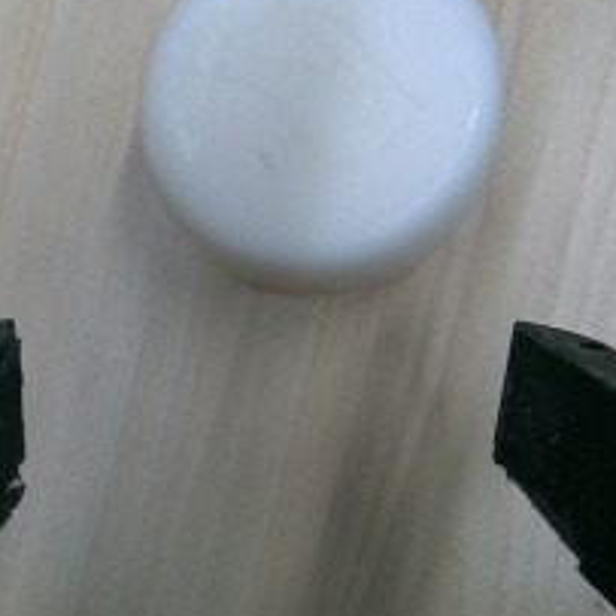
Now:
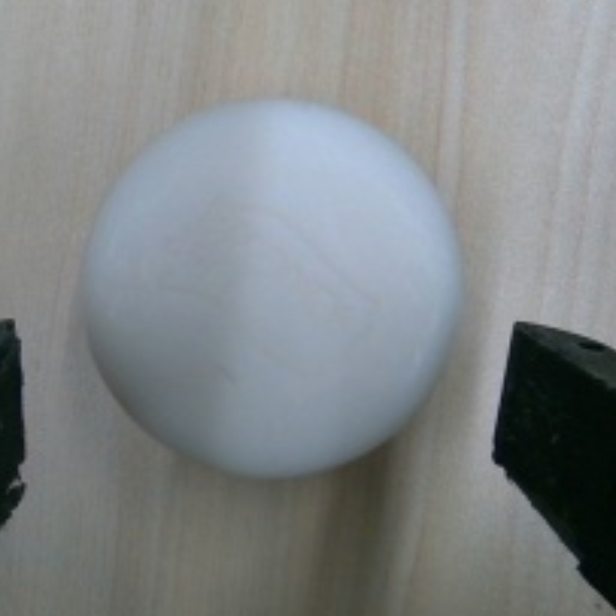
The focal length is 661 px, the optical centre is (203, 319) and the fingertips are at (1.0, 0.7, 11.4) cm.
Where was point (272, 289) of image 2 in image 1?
[321, 84]
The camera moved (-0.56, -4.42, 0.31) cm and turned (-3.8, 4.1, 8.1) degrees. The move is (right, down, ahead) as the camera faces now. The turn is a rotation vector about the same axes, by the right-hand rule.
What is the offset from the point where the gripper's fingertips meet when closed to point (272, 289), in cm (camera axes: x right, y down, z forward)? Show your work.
Same point in image 1: (321, 84)
Lens distortion: small
With the camera's turn undone = (321, 84) rotated by (3.8, -4.1, -8.1) degrees = (237, 24)
Disparity in y = 24 - 289 = -265 px
Pixels from centre = 24 - 319 = -295 px
Depth = (focal length * move down - pixels from centre * move ahead) / disparity = (661 * (-4.42) - (-295) * 0.31) / (-265) = (-2921.62 - (-91.45)) / (-265) = -2830.17 / (-265) = 10.7 cm
Right of the camera = (x - centre x) * depth / focal length = (272 - 203) * 10.7 / 661 = 1.1 cm
Down from the camera = (y - centre y) * depth / focal length = (289 - 319) * 10.7 / 661 = -0.5 cm
Offset = (right, down, depth) - fingertips = (1.1, -0.5, 10.7) - (1.0, 0.7, 11.4) = (0.1, -1.2, -0.7) cm
Between the fingers? maybe
